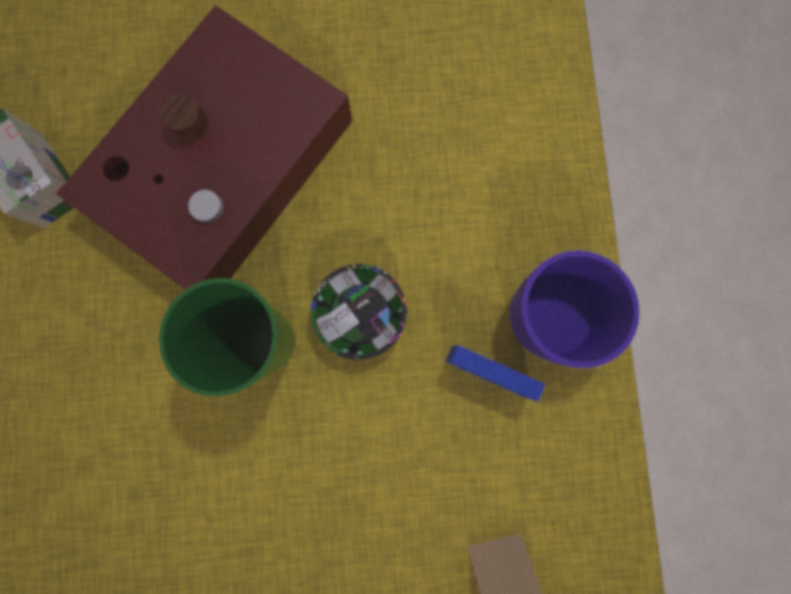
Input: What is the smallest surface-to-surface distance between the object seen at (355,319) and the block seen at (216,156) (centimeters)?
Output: Roughly 7.3cm
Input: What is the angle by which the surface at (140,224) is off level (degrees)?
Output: Roughly 0 deg
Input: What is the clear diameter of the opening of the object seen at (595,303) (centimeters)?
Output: Roughly 8.1cm
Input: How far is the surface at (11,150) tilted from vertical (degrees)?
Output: Roughly 90 deg
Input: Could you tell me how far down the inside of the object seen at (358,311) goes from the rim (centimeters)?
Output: Roughly 2.0cm
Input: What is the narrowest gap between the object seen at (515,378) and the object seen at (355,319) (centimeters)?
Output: Roughly 4.5cm
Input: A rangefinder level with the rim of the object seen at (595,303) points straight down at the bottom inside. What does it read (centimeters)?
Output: Roughly 6.3cm
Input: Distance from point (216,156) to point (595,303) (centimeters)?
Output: Roughly 34.6cm
